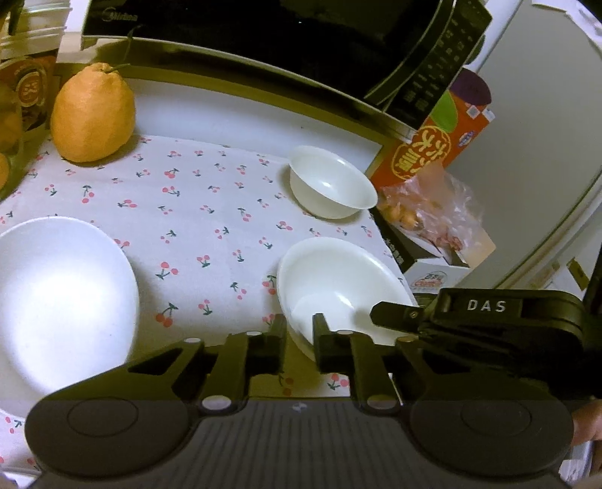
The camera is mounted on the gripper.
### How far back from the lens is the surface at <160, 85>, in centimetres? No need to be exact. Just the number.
25

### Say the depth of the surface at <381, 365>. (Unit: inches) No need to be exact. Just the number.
3

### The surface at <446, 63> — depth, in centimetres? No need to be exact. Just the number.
27

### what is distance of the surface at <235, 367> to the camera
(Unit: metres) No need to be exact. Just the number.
0.08

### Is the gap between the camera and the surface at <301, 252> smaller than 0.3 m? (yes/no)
yes

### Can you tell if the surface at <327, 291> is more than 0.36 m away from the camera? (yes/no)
no

